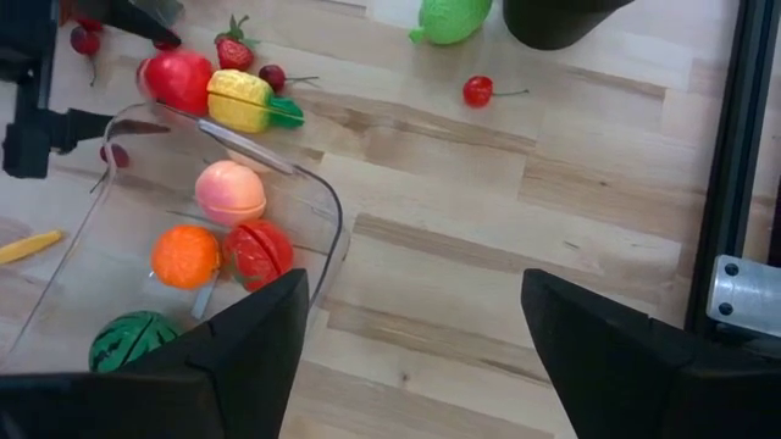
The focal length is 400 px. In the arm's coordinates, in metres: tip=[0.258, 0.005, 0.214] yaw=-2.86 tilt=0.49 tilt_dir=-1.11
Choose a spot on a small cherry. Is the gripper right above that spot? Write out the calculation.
Small cherry: at (478, 87)
Spot straight below the gripper: (426, 273)
Offset right in the image ≈ 0.045 m
Offset up in the image ≈ 0.156 m
Image right, in the arm's axes = (cos(yaw), sin(yaw)) = (cos(-2.86), sin(-2.86)) = (-0.961, -0.278)
Image up, in the arm's axes = (-sin(yaw), cos(yaw)) = (0.278, -0.961)
Move = offset right * image right + offset up * image up = 0.045 * (-0.961, -0.278) + 0.156 * (0.278, -0.961) = (0.000, -0.162) m
Goal = tip + move = (0.258, 0.005) + (0.000, -0.162) = (0.258, -0.157) m
Distance to move = sqrt(0.000^2 + (-0.162)^2) = 0.162 m
Lined up (within 0.02 m)? 0.162 >= 0.02, so no
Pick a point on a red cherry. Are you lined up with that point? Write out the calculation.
Red cherry: at (272, 73)
Spot straight below the gripper: (426, 273)
Offset right in the image ≈ -0.133 m
Offset up in the image ≈ 0.173 m
Image right, in the arm's axes = (cos(yaw), sin(yaw)) = (cos(-2.86), sin(-2.86)) = (-0.961, -0.278)
Image up, in the arm's axes = (-sin(yaw), cos(yaw)) = (0.278, -0.961)
Move = offset right * image right + offset up * image up = -0.133 * (-0.961, -0.278) + 0.173 * (0.278, -0.961) = (0.176, -0.129) m
Goal = tip + move = (0.258, 0.005) + (0.176, -0.129) = (0.434, -0.124) m
Distance to move = sqrt(0.176^2 + (-0.129)^2) = 0.218 m
Lined up (within 0.02 m)? 0.218 >= 0.02, so no
